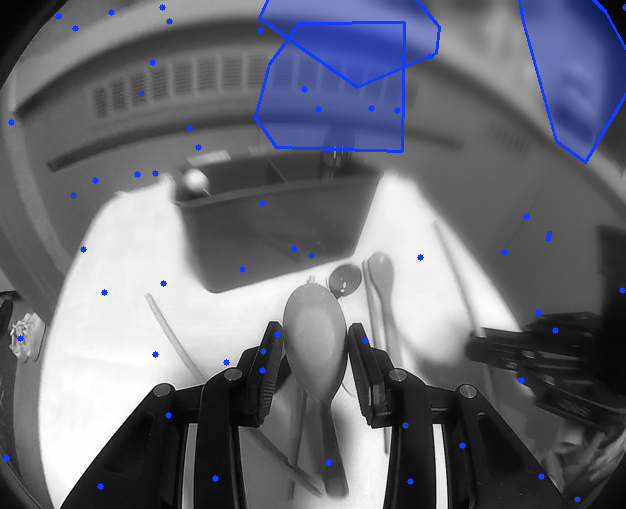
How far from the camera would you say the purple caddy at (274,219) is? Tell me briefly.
I'd estimate 201 mm.
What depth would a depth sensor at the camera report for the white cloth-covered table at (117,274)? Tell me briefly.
215 mm, roughly.
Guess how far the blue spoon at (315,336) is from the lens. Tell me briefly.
Around 114 mm.
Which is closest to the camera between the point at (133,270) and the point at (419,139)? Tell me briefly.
The point at (133,270) is closer to the camera.
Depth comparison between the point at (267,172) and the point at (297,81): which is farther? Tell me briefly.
The point at (297,81), by depth.
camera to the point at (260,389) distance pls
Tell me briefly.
Somewhere near 70 mm.
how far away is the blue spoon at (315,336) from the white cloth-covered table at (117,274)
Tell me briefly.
Best guess: 255 mm.
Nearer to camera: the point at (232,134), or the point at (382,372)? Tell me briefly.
Looks like the point at (382,372).
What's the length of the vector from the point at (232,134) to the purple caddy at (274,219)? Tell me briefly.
Just about 238 mm.
